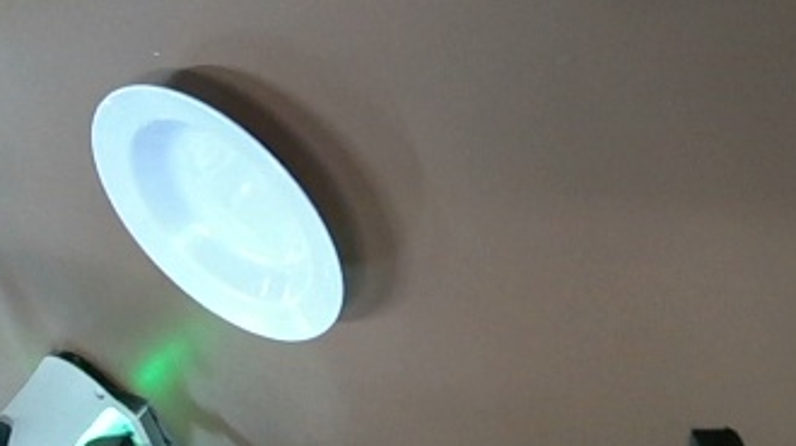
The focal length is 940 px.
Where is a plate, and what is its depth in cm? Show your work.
Position in the image: (201, 196)
Edge pixels: (104, 100), (329, 325)
Apparent span = sqrt((329 - 104)**2 + (325 - 100)**2) = 318 px
True span ~ 21.6 cm
Distance = focal length * true span / apparent span = 940 * 21.6 / 318 = 63.8 cm
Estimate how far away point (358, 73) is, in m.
0.538
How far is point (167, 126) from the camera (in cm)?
63.6
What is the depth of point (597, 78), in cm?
45.2
